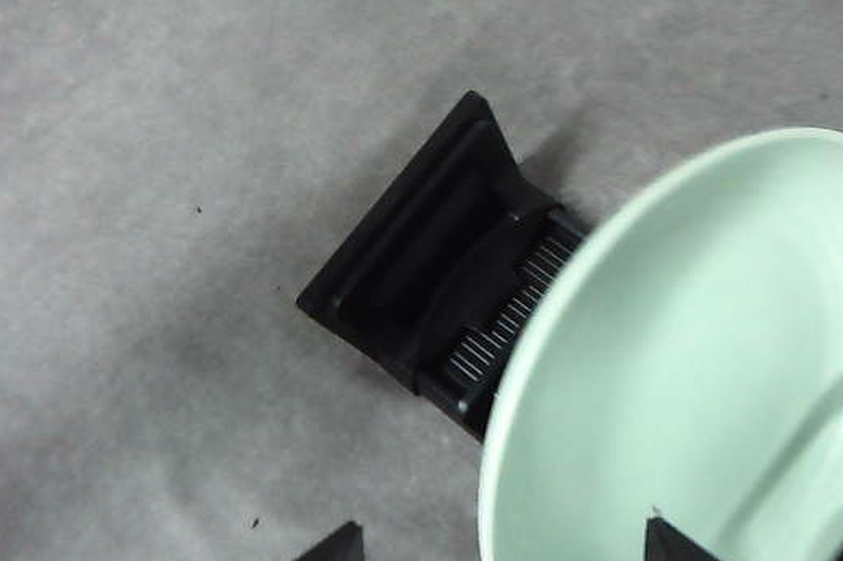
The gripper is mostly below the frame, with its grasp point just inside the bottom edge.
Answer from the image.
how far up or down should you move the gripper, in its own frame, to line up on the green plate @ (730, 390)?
Down 31 millimeters

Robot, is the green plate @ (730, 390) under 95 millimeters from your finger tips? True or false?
False

